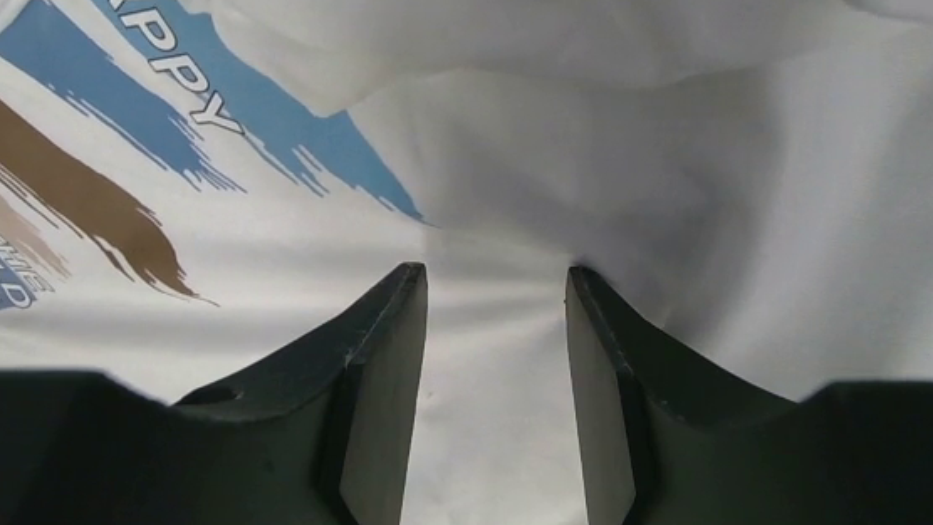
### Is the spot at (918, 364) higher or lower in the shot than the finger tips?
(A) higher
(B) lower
B

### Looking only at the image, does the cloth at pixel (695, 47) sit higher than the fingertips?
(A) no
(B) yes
B

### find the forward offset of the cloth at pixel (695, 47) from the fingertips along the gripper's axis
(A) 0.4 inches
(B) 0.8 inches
A

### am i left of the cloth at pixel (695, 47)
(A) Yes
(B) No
A

